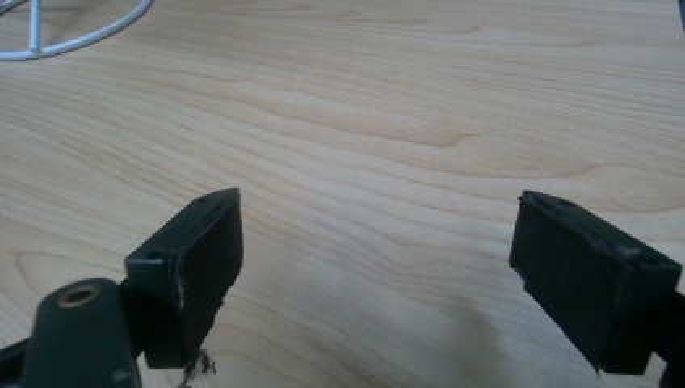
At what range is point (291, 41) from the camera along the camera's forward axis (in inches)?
8.93

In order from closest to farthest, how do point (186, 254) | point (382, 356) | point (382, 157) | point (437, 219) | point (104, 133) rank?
point (186, 254) < point (382, 356) < point (437, 219) < point (382, 157) < point (104, 133)

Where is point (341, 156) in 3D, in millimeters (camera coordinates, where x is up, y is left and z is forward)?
(17, 0, 160)

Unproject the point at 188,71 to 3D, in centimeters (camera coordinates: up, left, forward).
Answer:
(7.5, 9.4, 21.5)

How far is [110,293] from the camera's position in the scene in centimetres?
6.0

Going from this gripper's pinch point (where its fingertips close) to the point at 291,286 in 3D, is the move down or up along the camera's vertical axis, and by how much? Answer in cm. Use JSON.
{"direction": "down", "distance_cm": 2.6}

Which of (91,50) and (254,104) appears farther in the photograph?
(91,50)

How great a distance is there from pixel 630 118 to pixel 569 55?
53 millimetres

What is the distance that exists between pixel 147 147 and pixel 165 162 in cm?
1.7

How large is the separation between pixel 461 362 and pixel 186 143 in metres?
0.153

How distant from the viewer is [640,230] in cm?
12.5

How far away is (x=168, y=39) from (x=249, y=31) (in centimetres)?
5.8

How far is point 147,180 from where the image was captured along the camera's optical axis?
0.529 ft

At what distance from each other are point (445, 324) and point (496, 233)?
0.133 ft

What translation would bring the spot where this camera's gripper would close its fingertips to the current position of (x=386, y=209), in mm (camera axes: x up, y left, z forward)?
(0, -9, 28)

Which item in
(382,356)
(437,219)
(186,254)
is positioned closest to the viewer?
(186,254)

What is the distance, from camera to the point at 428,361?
0.105 metres

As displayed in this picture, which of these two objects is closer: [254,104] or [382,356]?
[382,356]

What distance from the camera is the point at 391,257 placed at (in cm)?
12.7

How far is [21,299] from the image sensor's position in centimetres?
12.9

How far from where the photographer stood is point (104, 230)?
0.146 meters

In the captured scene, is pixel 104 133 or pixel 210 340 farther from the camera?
pixel 104 133

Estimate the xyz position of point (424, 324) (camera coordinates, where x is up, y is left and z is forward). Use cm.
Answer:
(-4.2, -2.6, 11.2)

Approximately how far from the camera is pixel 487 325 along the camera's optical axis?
0.360 ft

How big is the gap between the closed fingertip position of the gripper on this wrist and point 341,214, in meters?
0.030

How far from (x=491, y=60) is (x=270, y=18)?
15.3cm

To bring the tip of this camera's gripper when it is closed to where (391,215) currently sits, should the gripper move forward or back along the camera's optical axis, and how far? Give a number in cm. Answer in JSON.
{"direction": "forward", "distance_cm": 2.6}
